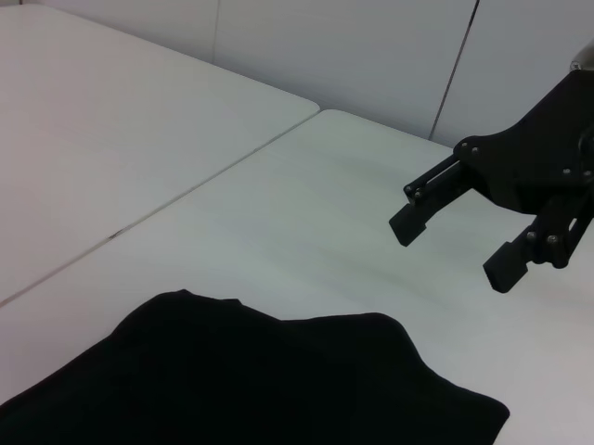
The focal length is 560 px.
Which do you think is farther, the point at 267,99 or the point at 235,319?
the point at 267,99

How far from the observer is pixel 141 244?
0.49 metres

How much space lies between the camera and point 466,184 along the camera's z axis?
0.37 metres

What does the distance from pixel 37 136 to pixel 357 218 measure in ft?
1.16

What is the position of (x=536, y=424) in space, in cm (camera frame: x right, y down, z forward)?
(17.4, 14.0, 40.2)

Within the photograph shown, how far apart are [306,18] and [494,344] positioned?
0.58 metres

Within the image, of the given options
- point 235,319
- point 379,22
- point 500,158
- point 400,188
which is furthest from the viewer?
point 379,22

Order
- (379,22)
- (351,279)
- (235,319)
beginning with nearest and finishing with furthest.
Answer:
(235,319) → (351,279) → (379,22)

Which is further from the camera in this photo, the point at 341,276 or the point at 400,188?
the point at 400,188

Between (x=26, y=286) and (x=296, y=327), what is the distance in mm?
201

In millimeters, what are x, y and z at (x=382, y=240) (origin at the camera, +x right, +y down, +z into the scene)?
(94, 15, 573)

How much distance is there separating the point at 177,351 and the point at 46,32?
2.302ft

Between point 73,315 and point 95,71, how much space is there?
49.8 centimetres

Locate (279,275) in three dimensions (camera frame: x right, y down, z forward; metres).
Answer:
(-0.009, 0.044, 0.491)

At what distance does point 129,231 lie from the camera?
19.69 inches

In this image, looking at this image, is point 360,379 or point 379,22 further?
point 379,22

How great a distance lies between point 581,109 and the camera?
12.60 inches

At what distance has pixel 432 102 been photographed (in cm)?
83.0

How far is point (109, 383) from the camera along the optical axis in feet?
1.18

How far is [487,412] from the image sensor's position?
0.39m

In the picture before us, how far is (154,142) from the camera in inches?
25.91

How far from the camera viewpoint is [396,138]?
2.675 feet

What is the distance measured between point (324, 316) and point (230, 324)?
0.07m
